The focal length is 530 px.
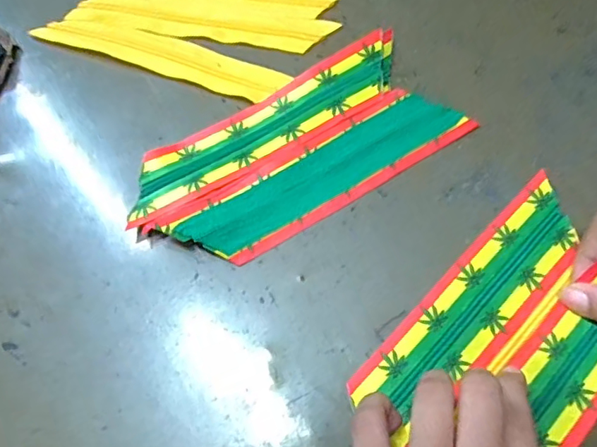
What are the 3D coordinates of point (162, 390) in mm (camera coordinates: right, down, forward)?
(-70, 85, 270)

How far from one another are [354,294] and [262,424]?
3.25 inches

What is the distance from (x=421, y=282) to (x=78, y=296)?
189 millimetres

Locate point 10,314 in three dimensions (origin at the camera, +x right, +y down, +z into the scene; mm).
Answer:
(-156, 50, 286)

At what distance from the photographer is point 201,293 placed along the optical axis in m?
0.291

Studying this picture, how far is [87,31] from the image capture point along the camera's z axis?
1.204 feet

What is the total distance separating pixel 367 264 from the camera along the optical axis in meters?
0.295

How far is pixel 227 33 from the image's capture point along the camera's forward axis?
36.4 cm

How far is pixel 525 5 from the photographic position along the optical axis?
1.223 ft

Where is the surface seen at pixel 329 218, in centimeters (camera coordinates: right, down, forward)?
(1.8, -0.3, 30.8)

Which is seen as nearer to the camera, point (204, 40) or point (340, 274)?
point (340, 274)

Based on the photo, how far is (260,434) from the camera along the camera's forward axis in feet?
0.857

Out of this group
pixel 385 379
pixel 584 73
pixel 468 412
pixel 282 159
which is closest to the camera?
pixel 468 412

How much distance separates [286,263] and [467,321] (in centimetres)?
10.2

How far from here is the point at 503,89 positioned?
1.129ft

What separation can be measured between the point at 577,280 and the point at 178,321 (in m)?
0.213

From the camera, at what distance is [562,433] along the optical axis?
256mm

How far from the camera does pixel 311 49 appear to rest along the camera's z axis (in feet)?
1.186

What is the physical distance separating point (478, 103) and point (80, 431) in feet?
0.981

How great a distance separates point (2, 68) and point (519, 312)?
0.358 meters

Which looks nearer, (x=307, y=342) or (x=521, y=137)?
(x=307, y=342)

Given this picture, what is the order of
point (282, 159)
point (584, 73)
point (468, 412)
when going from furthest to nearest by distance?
point (584, 73) > point (282, 159) > point (468, 412)
